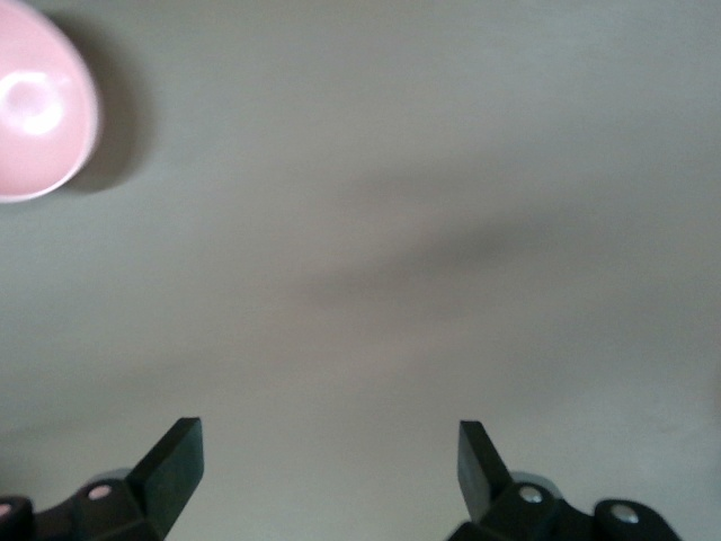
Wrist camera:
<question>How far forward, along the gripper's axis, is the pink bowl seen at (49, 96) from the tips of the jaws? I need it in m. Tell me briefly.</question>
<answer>About 0.207 meters.</answer>
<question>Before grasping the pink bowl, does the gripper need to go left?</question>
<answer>Yes</answer>
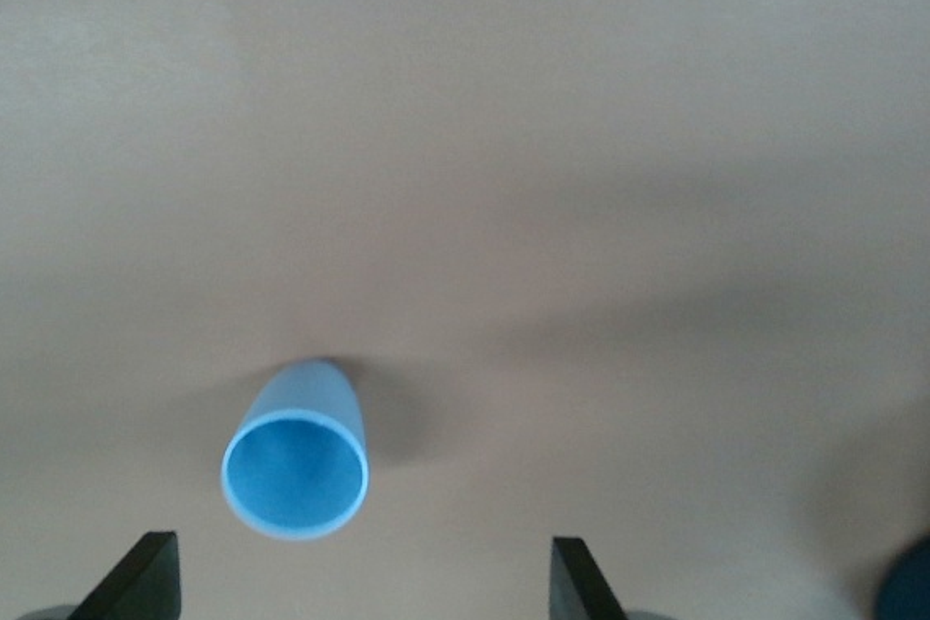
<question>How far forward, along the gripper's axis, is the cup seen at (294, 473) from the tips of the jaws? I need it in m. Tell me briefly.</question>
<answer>About 0.230 meters.</answer>
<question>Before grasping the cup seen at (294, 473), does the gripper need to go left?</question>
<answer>Yes</answer>
